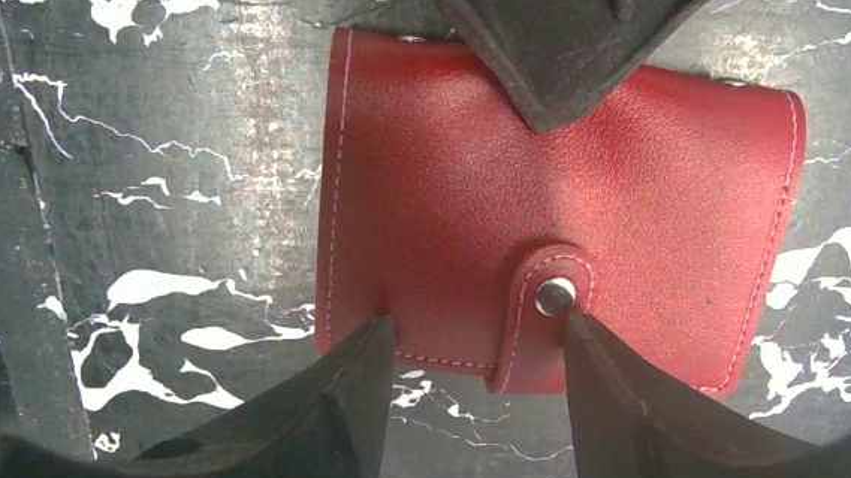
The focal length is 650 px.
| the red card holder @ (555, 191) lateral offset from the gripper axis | 1.7 cm to the right |
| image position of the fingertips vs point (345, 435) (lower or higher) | higher |
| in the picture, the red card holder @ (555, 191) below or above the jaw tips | above |
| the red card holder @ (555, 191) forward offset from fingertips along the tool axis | 1.6 cm |
